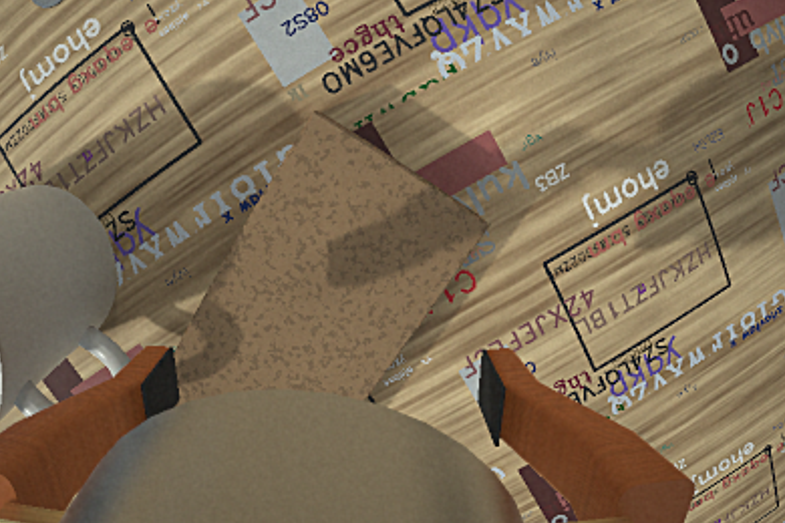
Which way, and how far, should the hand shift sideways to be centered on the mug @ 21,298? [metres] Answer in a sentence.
In the left-right direction, the mug @ 21,298 is displaced from the claw by 0.097 metres to the left.
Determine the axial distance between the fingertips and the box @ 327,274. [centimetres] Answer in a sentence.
The forward offset of the box @ 327,274 from the gripper's fingertips along the gripper's pointing direction is 5.1 centimetres.
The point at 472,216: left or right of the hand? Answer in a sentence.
Relative to my fingers, the point at 472,216 is on my right.
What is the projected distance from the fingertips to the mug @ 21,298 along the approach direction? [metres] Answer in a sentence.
Measured along the approach axis, the fingertips are short of the mug @ 21,298 by 0.005 metres.
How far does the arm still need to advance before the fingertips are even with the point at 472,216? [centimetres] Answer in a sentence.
Looking down the gripper's axis, the fingertips are behind the point at 472,216 by 5.1 centimetres.
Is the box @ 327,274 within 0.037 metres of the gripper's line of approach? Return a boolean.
True
